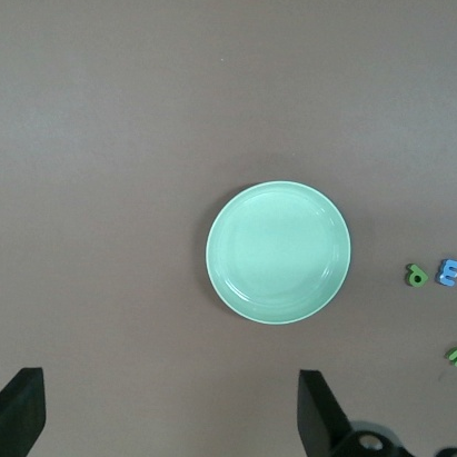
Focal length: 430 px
The real width of the mint-green plate is roughly 7.8 inches.
The camera is separated from the mint-green plate by 23.9 inches.
